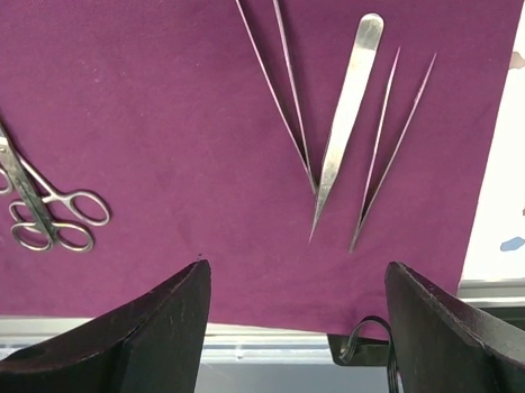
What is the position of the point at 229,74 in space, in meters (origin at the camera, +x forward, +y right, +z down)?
(0.211, -0.015, -0.057)

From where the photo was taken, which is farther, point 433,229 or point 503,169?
point 433,229

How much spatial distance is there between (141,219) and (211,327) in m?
0.131

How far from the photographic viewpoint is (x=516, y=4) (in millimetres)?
170

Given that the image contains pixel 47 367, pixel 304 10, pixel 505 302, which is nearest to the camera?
pixel 47 367

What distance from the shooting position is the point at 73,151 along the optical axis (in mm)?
260

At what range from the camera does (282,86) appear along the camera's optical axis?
21.1 cm

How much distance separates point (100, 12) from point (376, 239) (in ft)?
0.620

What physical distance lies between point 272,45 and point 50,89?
0.383 ft

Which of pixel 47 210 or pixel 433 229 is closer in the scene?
pixel 433 229

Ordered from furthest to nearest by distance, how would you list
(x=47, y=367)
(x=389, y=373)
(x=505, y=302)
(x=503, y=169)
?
(x=389, y=373), (x=505, y=302), (x=503, y=169), (x=47, y=367)

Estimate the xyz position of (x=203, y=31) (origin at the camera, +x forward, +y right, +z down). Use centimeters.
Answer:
(20.0, -2.5, -7.2)

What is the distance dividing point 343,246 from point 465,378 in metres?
0.206

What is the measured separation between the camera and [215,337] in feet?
1.256

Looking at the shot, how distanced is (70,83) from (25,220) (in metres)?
0.126

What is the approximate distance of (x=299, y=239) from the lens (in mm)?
280

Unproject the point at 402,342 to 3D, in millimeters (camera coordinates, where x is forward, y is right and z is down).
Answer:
(118, 39, 41)

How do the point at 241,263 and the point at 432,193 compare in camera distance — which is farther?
the point at 241,263

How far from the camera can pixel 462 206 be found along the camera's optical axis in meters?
0.242

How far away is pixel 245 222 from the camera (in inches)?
10.93

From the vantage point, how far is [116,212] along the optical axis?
29.0 centimetres

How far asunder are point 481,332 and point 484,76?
0.148 meters

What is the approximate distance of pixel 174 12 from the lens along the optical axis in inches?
7.73
